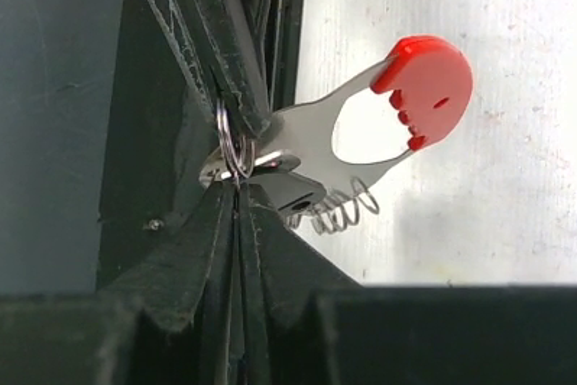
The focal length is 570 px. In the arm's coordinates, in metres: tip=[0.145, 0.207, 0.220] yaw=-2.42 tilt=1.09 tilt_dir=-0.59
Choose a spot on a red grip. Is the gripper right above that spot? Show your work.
Red grip: pixel (430, 78)
Spot straight below the gripper: (399, 208)
Gap right in the picture ≈ 0.046 m
Gap up in the picture ≈ 0.034 m
Picture right, in the arm's axes = (cos(yaw), sin(yaw)) = (cos(-2.42), sin(-2.42)) = (-0.751, -0.661)
Picture up, in the arm's axes = (-sin(yaw), cos(yaw)) = (0.661, -0.751)
Move = gap right · picture right + gap up · picture up = 0.046 · (-0.751, -0.661) + 0.034 · (0.661, -0.751) = (-0.012, -0.056) m
Goal = tip + move = (0.145, 0.207) + (-0.012, -0.056) = (0.133, 0.151) m
Length of the move = √((-0.012)² + (-0.056)²) = 0.057 m
Lined up (within 0.02 m)? 0.057 ≥ 0.02, so no
